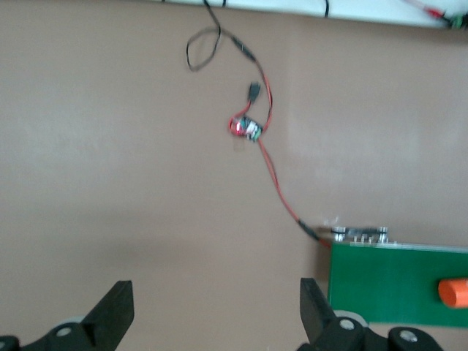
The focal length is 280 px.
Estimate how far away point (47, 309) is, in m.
0.588
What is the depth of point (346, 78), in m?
0.595
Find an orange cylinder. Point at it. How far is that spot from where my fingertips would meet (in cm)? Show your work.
Where the fingertips would meet: pixel (218, 285), depth ≈ 16.4 cm
Orange cylinder: pixel (452, 289), depth ≈ 50.2 cm
Forward = object depth - fingertip depth = 50.2 - 16.4 = 33.8 cm
Right of the fingertips ≈ 39.6 cm
Down from the fingertips ≈ 13.5 cm
Distance = sqrt(forward^2 + right^2 + down^2) = sqrt(33.8^2 + 39.6^2 + 13.5^2) = 53.8 cm
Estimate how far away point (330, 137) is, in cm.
59.6
